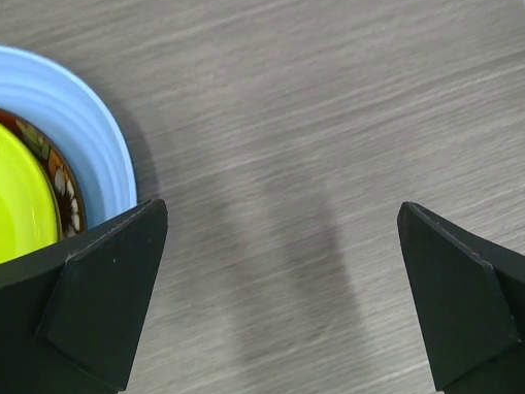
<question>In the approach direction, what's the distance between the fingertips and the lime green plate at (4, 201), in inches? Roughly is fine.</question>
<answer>1 in ahead.</answer>
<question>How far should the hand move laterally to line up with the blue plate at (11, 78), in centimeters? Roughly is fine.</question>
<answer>Maybe 15 cm left.</answer>
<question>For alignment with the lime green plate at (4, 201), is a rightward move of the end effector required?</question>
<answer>no</answer>
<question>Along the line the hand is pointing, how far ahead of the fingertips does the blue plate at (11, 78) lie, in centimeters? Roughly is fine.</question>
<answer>9 cm from the fingertips.</answer>
